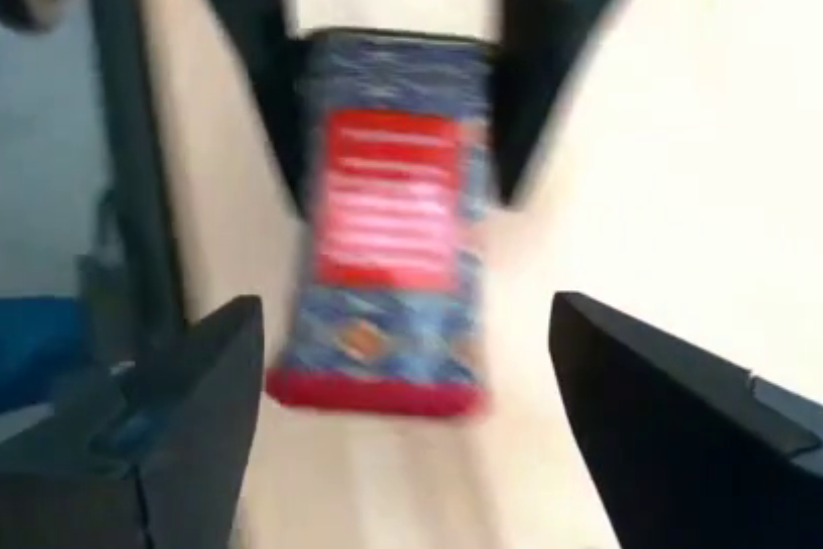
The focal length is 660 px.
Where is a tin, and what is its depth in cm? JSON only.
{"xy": [386, 235], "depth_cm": 13.2}
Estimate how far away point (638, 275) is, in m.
0.23
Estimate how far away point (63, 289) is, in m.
1.09
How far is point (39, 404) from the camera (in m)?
0.75
